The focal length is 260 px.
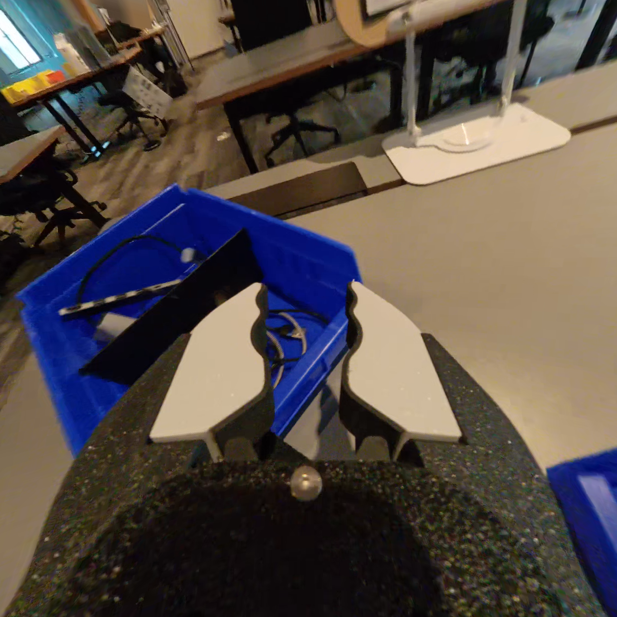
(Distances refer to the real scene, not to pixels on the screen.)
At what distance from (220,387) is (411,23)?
468 mm

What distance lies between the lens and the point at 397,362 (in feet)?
0.272

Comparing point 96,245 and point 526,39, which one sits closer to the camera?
point 96,245

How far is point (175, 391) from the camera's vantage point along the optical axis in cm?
7.2

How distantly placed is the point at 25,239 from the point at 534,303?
383.4 cm

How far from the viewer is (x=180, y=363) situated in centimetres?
8.1

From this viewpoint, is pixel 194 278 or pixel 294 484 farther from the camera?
pixel 194 278

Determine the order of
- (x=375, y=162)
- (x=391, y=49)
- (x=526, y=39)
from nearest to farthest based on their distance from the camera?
1. (x=375, y=162)
2. (x=391, y=49)
3. (x=526, y=39)

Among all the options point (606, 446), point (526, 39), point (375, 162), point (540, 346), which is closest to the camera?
point (606, 446)

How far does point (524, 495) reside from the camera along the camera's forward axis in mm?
53

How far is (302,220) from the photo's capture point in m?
0.398

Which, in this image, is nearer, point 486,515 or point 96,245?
point 486,515

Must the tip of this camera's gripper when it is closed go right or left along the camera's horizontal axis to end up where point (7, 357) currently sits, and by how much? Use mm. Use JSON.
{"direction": "left", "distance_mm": 1892}

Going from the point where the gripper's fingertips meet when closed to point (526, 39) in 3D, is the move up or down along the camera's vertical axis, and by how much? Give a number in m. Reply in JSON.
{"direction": "up", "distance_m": 1.545}

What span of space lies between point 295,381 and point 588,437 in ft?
0.684

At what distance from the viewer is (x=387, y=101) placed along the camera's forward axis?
7.884 ft

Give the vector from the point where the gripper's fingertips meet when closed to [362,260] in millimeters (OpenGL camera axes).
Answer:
(67, 50, -180)

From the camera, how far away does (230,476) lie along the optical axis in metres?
0.051

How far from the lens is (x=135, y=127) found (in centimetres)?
400.1

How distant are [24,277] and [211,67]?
7.283 feet

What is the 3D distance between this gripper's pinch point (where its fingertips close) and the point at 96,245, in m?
0.298

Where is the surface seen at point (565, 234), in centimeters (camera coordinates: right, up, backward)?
(27.4, 7.9, -27.6)

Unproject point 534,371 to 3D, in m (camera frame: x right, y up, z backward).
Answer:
(0.185, -0.051, -0.211)

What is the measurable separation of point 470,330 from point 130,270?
400mm

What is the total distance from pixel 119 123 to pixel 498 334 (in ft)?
19.137

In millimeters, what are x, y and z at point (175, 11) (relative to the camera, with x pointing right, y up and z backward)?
(-2483, 5558, -4848)

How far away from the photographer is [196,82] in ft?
15.620
